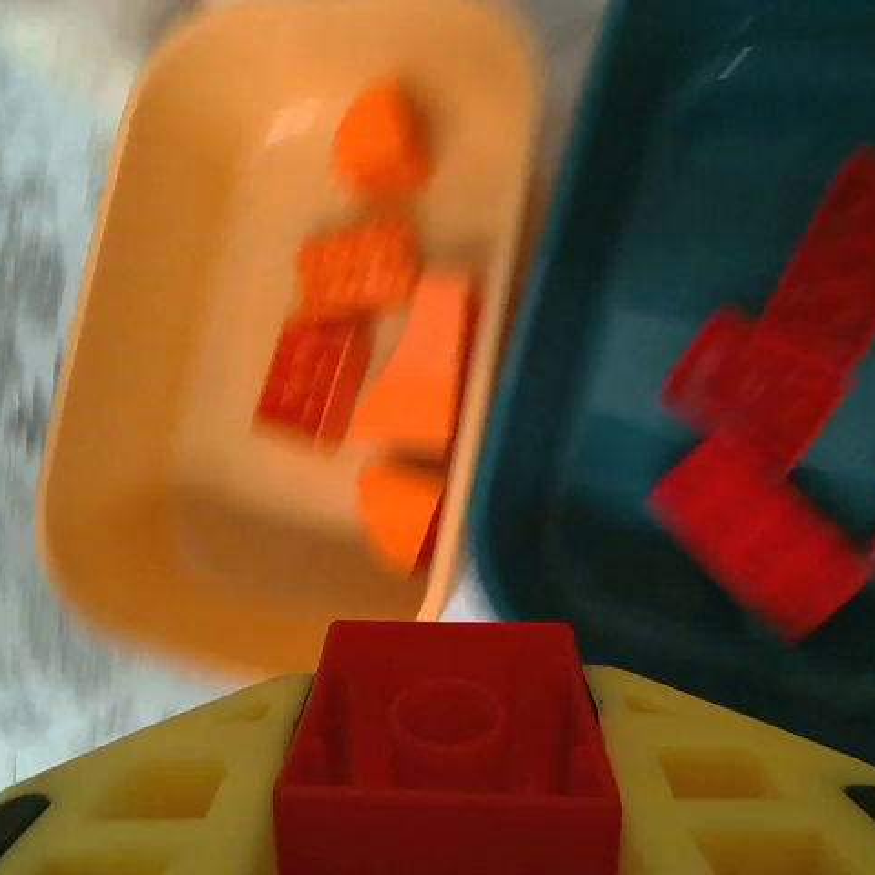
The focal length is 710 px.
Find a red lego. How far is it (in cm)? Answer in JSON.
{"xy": [447, 751], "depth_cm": 6.5}
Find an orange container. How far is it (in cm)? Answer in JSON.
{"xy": [203, 536], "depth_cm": 31.0}
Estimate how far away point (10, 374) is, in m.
0.363
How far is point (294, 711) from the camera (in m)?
0.077
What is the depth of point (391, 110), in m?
0.273
